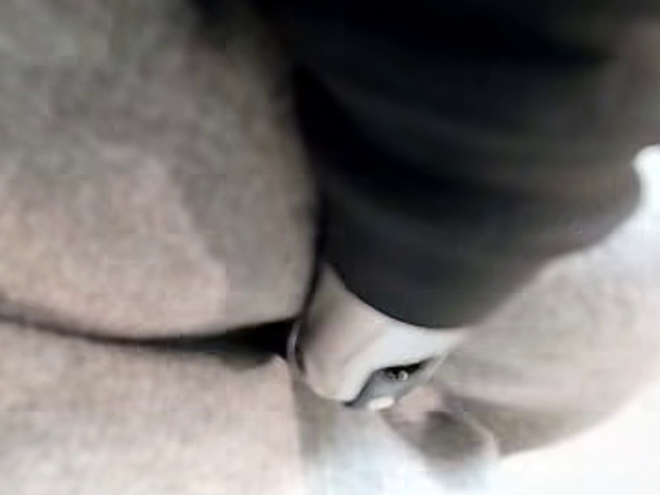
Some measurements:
closest between the spot at pixel (36, 8) and the spot at pixel (553, 253)	The spot at pixel (36, 8)
the spot at pixel (421, 160) distance to camera	7.1 cm
sensor-to-spot at pixel (386, 71) distance	6.3 cm
straight-line distance the spot at pixel (386, 71) to the spot at pixel (188, 106)	2.5 cm
line length the spot at pixel (442, 104) to the spot at pixel (308, 338)	4.6 cm
